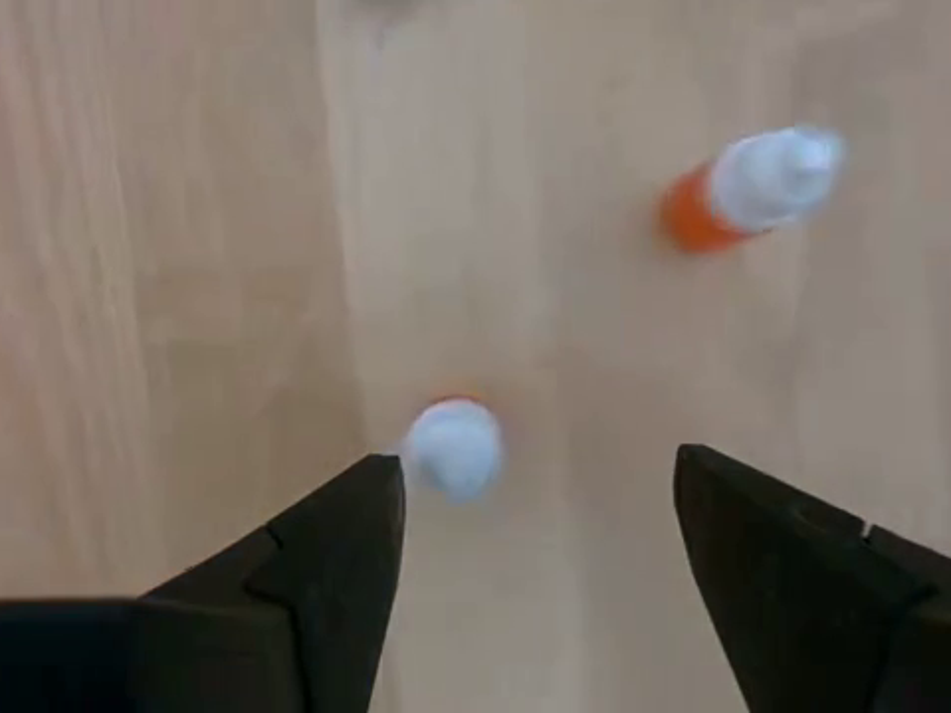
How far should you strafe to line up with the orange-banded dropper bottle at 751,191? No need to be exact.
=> Right 4 cm.
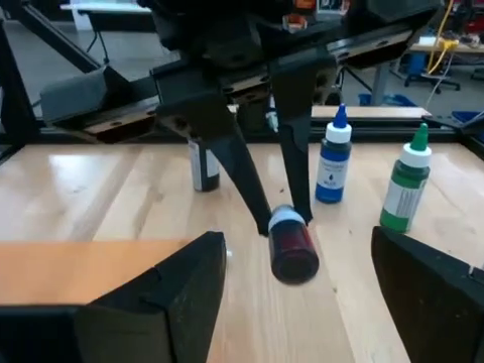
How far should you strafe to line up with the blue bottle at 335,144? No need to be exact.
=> Right 6 cm.
